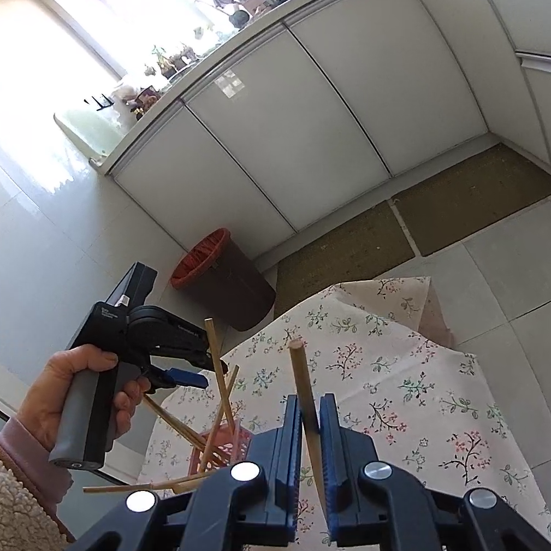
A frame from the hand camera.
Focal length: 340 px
the red-lined waste bin at [217, 274] est. width: 8.5 inches
3D dist the wooden stick at [310, 427] to the red-lined waste bin at [217, 274]: 37.3 inches
